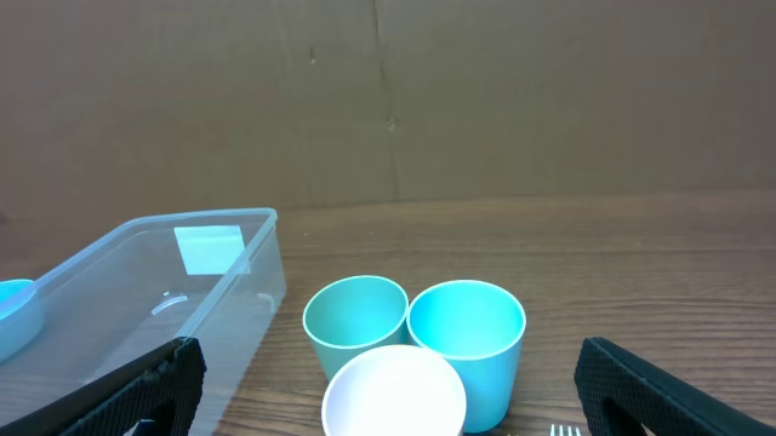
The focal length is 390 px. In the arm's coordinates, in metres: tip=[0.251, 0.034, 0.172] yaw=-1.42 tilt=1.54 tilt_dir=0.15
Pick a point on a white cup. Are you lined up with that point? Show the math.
White cup: at (394, 395)
Where the gripper would land if lowered vertically: below the picture
Offset right in the picture: about -0.008 m
Offset up in the picture: about 0.084 m
Picture right, in the arm's axes = (cos(yaw), sin(yaw)) = (cos(-1.42), sin(-1.42)) = (0.150, -0.989)
Picture up, in the arm's axes = (-sin(yaw), cos(yaw)) = (0.989, 0.150)
Move = offset right * picture right + offset up * picture up = -0.008 * (0.150, -0.989) + 0.084 * (0.989, 0.150) = (0.082, 0.021) m
Goal = tip + move = (0.251, 0.034) + (0.082, 0.021) = (0.333, 0.055) m
Distance to move = sqrt(0.082^2 + 0.021^2) = 0.085 m
Lined up (within 0.02 m)? 0.085 >= 0.02, so no
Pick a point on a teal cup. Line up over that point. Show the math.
Teal cup: at (467, 321)
Where the gripper would land if lowered vertically: below the picture
Offset right in the picture: about 0.047 m
Offset up in the picture: about 0.161 m
Picture right, in the arm's axes = (cos(yaw), sin(yaw)) = (cos(-1.42), sin(-1.42)) = (0.150, -0.989)
Picture up, in the arm's axes = (-sin(yaw), cos(yaw)) = (0.989, 0.150)
Move = offset right * picture right + offset up * picture up = 0.047 * (0.150, -0.989) + 0.161 * (0.989, 0.150) = (0.166, -0.022) m
Goal = tip + move = (0.251, 0.034) + (0.166, -0.022) = (0.417, 0.012) m
Distance to move = sqrt(0.166^2 + (-0.022)^2) = 0.167 m
Lined up before the move (within 0.02 m)? 0.167 >= 0.02, so no
